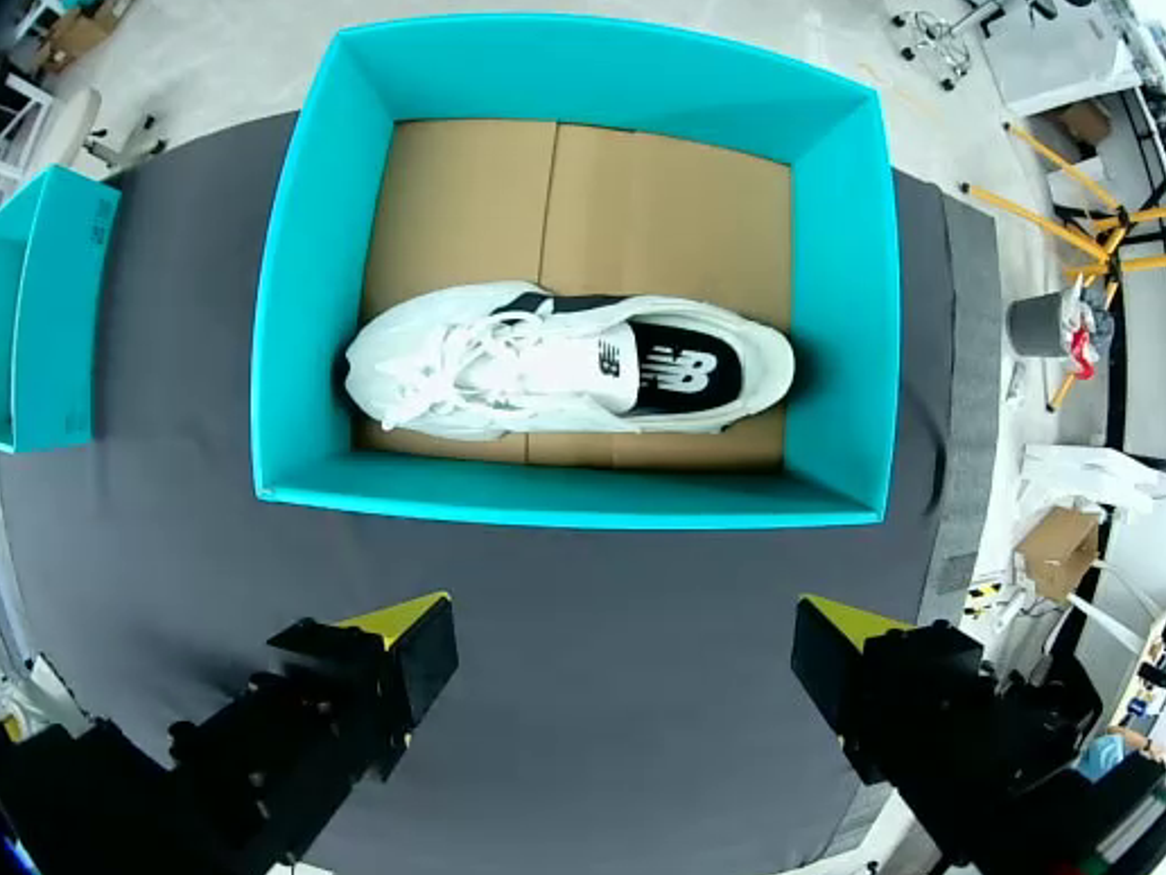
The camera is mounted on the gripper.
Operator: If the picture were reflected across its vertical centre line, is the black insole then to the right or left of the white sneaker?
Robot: left
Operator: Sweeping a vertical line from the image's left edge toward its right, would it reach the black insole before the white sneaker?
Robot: no
